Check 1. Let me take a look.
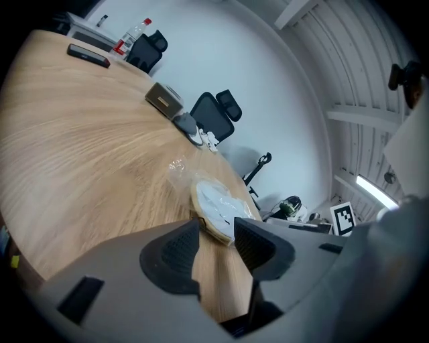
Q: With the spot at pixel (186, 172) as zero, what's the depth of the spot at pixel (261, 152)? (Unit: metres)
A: 1.40m
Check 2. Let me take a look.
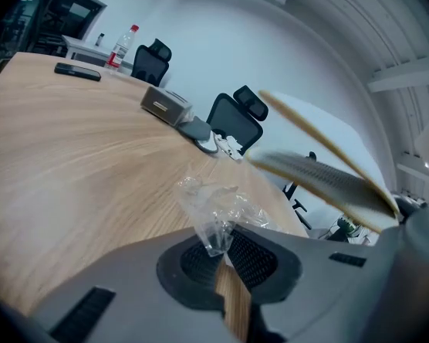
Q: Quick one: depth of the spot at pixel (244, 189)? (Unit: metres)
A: 0.32m
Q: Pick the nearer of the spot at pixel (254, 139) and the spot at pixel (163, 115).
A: The spot at pixel (163, 115)
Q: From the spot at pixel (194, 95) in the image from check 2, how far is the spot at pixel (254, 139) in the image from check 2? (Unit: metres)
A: 0.99m
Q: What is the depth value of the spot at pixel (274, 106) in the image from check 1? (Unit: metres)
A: 1.28m
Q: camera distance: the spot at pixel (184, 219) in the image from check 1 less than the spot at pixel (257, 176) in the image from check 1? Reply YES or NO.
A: YES
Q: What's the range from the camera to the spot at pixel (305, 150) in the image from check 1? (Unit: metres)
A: 1.57m
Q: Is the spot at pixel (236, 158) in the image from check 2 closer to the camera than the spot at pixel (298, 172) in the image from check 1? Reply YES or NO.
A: YES
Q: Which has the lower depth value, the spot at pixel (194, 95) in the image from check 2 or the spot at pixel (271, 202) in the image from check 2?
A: The spot at pixel (271, 202) in the image from check 2
